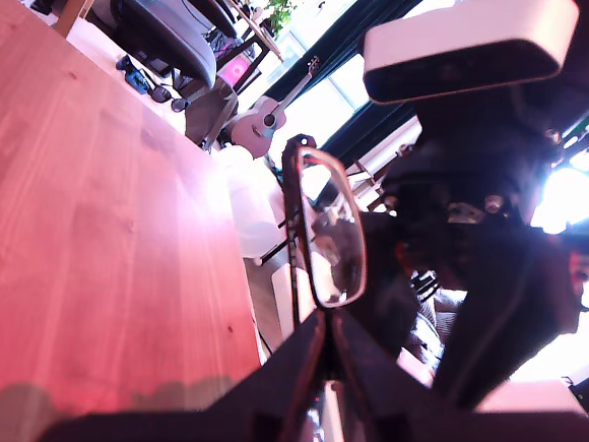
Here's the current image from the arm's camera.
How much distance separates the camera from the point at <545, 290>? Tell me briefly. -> Measured from the camera, the point at <545, 290> is 16.6 cm away.
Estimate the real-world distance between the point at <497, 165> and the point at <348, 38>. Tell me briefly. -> The point at <497, 165> and the point at <348, 38> sit about 319.8 cm from each other.
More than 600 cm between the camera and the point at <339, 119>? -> Nope
